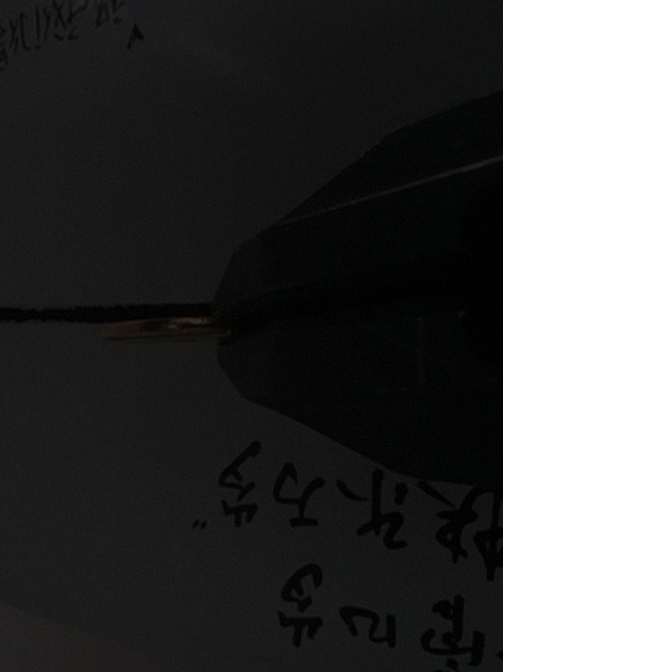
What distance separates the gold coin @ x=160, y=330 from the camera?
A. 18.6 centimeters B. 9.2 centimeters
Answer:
B.
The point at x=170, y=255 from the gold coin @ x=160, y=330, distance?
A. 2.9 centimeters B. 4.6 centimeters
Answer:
A.
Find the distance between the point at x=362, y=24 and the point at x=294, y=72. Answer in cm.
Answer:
1.1 centimeters
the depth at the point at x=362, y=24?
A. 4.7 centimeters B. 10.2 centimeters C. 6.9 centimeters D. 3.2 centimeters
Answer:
B.
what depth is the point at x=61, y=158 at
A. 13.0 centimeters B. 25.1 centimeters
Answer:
A.
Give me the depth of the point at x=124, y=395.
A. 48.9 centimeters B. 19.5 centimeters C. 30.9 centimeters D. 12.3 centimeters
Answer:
D.
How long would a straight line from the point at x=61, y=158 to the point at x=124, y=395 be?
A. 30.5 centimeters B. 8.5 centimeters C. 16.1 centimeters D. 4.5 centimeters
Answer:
D.
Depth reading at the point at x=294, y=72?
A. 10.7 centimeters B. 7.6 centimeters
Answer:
A.
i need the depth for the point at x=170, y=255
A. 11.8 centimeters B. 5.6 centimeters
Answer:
A.
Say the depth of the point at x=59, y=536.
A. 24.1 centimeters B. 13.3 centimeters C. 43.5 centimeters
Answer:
B.
